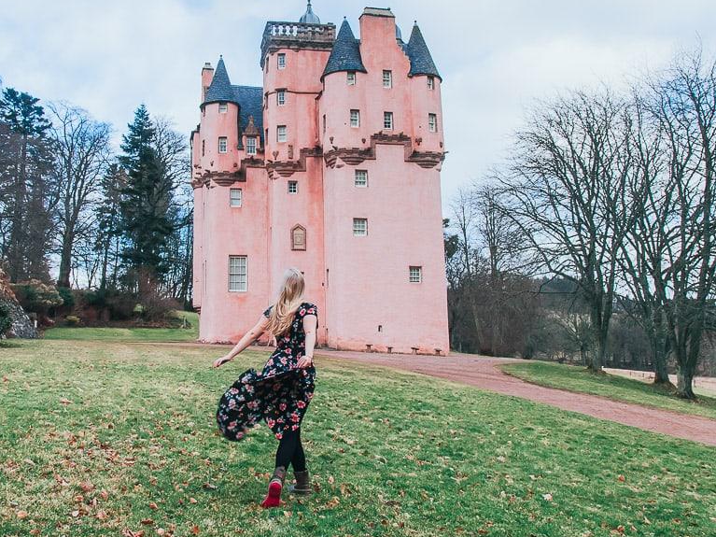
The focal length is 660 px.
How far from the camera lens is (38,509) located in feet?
19.3

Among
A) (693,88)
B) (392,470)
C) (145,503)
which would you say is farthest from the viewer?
(693,88)

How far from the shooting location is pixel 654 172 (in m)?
28.1

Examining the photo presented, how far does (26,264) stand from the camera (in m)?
43.5

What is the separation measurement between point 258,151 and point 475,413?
25455 mm

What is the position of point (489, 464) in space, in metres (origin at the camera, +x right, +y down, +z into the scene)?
(1.81, 2.70, 9.17)

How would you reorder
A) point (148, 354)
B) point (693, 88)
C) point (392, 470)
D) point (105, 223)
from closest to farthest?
1. point (392, 470)
2. point (148, 354)
3. point (693, 88)
4. point (105, 223)

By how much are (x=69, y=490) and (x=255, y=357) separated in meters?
15.9

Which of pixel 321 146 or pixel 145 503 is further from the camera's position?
pixel 321 146

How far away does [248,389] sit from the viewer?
631cm

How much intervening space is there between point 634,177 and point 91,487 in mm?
27073

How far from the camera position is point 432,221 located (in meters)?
33.1

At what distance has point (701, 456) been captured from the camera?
1181 centimetres

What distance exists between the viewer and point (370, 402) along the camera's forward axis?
13.2 m

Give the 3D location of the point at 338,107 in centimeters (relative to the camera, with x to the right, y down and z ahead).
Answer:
(-99, -804, 3275)

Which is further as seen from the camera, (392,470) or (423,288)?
(423,288)

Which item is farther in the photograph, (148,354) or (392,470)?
(148,354)

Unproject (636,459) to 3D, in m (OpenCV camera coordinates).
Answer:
(4.47, 3.06, 10.81)

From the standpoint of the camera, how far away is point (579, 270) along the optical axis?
30.6 metres

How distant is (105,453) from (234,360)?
12935 mm

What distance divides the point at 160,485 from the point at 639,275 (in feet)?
83.0

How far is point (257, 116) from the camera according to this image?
126 ft

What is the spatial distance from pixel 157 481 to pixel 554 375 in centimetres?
2236
